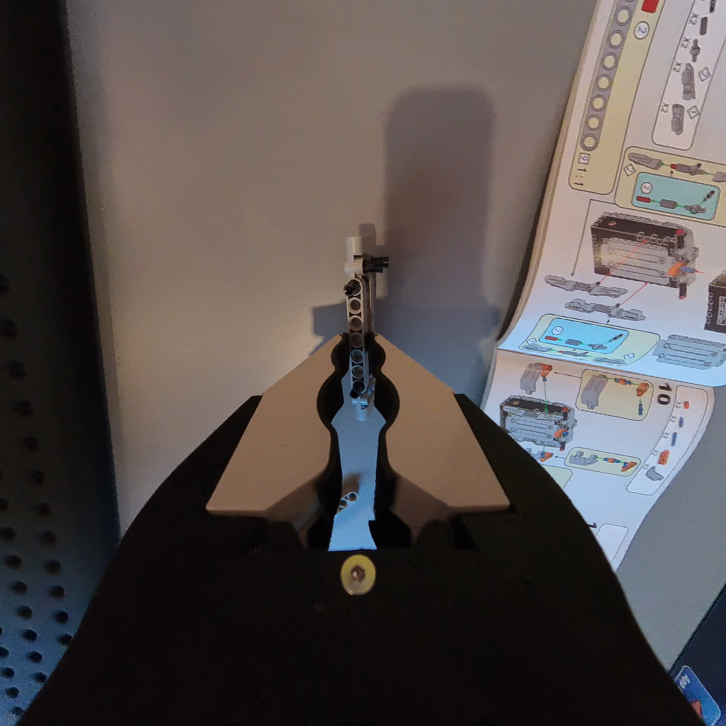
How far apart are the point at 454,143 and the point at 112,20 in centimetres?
15.8

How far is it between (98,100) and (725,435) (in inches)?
14.76

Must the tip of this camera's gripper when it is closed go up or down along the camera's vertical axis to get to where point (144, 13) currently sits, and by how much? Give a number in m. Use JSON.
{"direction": "up", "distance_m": 0.137}

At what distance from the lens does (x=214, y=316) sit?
16.7cm

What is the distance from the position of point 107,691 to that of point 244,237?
0.160 meters

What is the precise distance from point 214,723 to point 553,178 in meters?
0.195

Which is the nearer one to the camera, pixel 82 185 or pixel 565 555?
pixel 565 555

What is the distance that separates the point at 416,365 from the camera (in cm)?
10.9

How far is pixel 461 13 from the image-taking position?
0.129 m

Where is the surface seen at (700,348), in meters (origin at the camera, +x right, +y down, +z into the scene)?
(0.163, -0.007, 0.147)

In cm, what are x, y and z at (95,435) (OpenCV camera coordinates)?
(-15.8, 4.3, 17.9)

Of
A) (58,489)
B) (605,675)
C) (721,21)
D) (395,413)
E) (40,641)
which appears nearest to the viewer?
(605,675)

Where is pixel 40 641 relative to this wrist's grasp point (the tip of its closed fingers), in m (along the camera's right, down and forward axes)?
(-0.218, 0.202, 0.054)

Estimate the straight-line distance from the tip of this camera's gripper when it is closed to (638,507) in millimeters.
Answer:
207

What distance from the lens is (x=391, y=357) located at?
0.113 meters

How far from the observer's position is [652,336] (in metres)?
0.146

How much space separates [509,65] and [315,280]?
0.420 ft

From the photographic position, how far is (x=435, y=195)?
149 mm

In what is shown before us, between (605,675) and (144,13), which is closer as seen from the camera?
(605,675)

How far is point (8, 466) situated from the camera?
17.0 cm

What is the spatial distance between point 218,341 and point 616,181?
209 millimetres

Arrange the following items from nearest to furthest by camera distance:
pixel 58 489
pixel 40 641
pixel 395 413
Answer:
pixel 395 413, pixel 58 489, pixel 40 641

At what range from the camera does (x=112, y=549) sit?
204 millimetres

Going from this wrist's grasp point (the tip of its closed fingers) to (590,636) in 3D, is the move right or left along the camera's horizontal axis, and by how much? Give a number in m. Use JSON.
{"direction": "right", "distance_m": 0.034}

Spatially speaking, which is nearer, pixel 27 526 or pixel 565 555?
pixel 565 555

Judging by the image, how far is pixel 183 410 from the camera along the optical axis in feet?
0.600

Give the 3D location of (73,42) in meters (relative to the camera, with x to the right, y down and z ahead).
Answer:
(-0.128, -0.141, 0.134)
